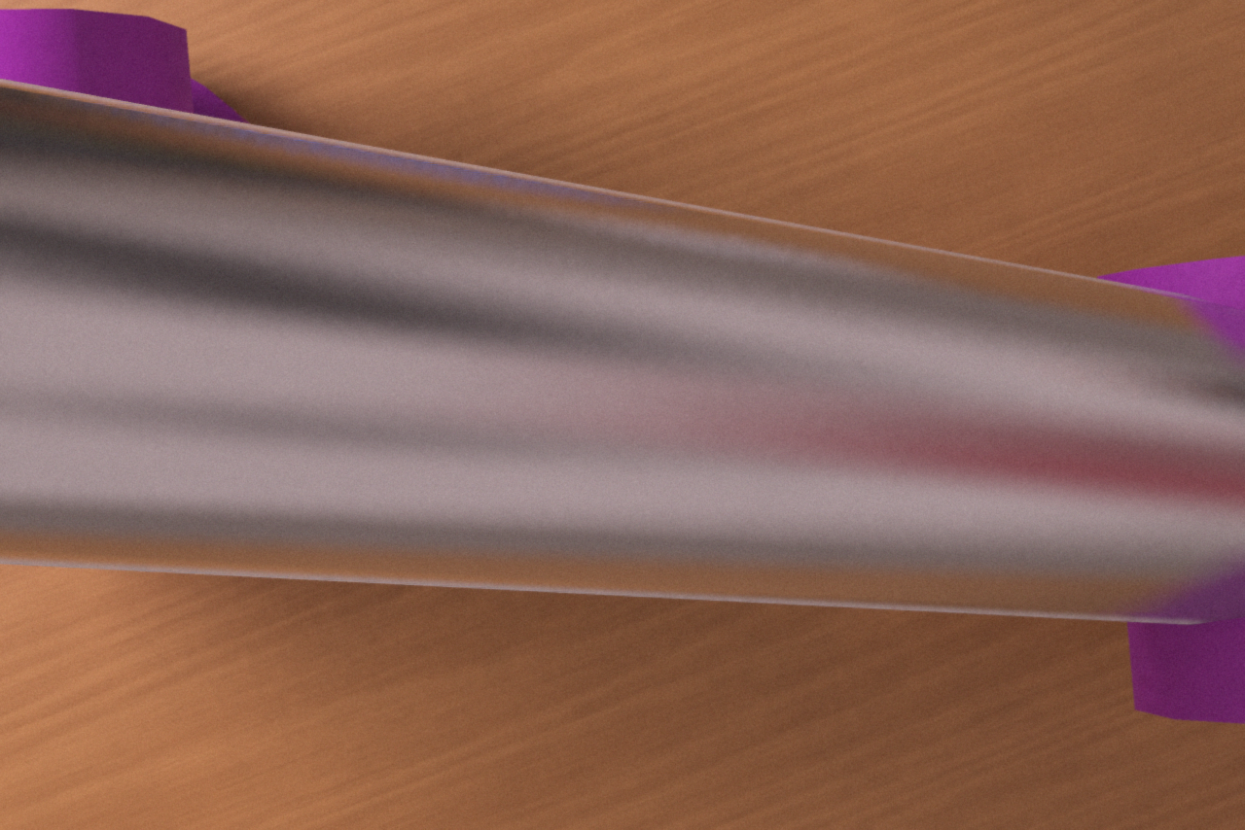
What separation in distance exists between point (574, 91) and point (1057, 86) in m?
0.128

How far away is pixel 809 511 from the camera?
39.1 cm

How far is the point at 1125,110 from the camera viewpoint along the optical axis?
24.29 inches

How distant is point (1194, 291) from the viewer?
0.490 meters

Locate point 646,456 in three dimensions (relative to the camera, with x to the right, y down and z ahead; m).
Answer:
(0.004, 0.006, 0.366)

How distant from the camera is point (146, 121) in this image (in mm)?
330

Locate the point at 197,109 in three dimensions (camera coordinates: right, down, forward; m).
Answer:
(-0.106, -0.076, 0.582)

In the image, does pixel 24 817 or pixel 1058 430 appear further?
pixel 24 817

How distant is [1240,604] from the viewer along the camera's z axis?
0.478 meters

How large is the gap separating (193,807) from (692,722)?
134mm

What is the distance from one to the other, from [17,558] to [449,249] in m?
0.077

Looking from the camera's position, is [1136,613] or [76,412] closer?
[76,412]

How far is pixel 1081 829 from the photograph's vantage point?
61.7cm

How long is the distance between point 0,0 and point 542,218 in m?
0.305

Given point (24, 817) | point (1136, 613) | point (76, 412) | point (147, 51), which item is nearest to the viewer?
point (76, 412)

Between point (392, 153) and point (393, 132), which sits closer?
point (392, 153)

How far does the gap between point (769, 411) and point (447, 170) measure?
6.6cm

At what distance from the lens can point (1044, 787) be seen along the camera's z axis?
2.023ft

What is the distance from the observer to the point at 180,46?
0.521 meters

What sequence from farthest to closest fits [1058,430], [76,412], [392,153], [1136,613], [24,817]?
[24,817]
[1136,613]
[1058,430]
[392,153]
[76,412]

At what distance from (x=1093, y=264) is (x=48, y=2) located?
0.285 m

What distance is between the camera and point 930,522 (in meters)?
0.408

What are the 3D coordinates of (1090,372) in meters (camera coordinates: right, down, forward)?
(0.086, -0.008, 0.429)
